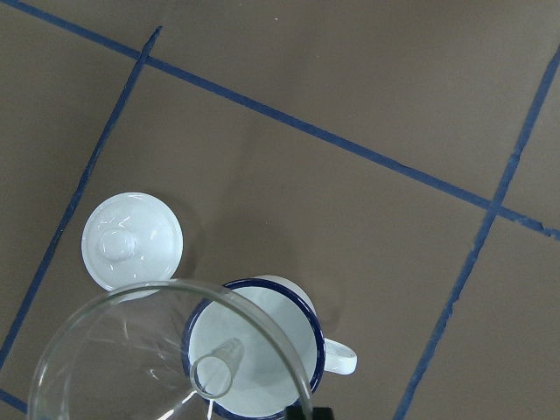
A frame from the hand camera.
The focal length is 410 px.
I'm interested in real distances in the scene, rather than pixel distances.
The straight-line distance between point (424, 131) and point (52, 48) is 15.6 inches.
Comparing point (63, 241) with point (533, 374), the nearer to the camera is point (533, 374).
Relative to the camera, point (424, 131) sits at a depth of 14.8 inches.
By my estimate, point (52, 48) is 17.1 inches from the camera.
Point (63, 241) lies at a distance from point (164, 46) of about 9.0 inches.
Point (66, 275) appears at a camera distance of 16.6 inches.
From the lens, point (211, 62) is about 16.0 inches away.
